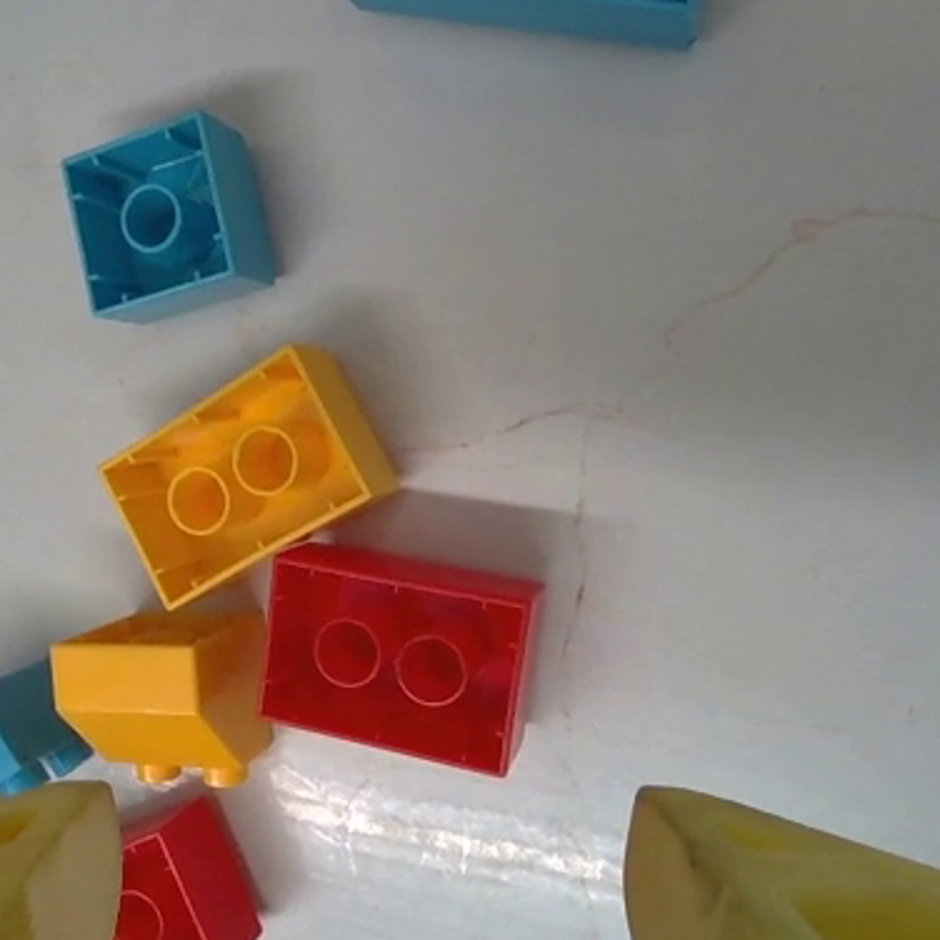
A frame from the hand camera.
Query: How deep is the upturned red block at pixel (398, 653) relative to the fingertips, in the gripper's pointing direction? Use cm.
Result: approx. 7.5 centimetres
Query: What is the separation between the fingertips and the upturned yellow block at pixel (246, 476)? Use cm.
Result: approx. 9.9 centimetres
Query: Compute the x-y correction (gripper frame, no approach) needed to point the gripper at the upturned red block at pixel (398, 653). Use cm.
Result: 0.5 centimetres to the right; 3.5 centimetres down
